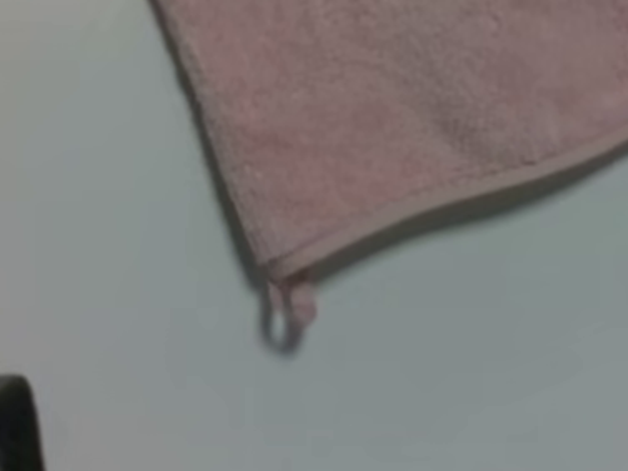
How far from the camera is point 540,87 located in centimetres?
33.9

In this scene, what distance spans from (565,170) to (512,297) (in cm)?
5.0

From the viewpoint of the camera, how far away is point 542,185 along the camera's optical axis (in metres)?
0.358

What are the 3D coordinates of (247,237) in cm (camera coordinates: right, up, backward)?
(-2.0, 0.0, -31.7)

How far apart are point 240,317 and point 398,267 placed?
56 millimetres

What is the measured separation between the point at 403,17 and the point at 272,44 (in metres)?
0.044

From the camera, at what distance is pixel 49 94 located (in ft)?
1.017

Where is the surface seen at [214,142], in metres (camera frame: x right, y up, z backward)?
(-0.031, 0.029, -0.314)

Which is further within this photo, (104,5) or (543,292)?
(543,292)

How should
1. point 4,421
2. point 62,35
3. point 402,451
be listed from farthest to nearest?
point 402,451 → point 62,35 → point 4,421

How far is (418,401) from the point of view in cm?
35.2

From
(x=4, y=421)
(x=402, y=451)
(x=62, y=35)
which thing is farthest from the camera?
(x=402, y=451)

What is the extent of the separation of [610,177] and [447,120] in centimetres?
7.6

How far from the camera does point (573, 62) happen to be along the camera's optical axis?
1.133 ft

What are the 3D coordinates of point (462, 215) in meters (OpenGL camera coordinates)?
(0.052, 0.007, -0.351)

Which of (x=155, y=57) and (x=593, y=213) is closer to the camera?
(x=155, y=57)

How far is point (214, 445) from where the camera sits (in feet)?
1.094

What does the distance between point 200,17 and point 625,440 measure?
21.8 centimetres

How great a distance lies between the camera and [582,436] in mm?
371

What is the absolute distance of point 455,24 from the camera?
1.075ft

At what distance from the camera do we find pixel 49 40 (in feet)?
1.012

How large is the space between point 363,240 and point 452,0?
8.5cm
